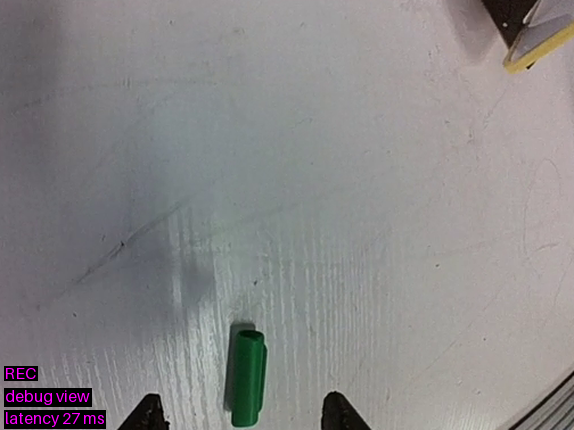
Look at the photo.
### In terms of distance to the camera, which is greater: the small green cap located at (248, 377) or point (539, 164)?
Point (539, 164)

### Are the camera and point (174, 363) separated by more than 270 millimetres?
No

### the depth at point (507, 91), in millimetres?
226 millimetres

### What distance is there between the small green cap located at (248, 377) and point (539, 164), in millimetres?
253 millimetres

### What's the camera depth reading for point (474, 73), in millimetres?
208 millimetres

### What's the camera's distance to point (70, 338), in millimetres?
122 millimetres

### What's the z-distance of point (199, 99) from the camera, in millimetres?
137 millimetres

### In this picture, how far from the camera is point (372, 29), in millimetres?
171 millimetres

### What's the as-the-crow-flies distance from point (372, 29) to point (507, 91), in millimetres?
121 millimetres

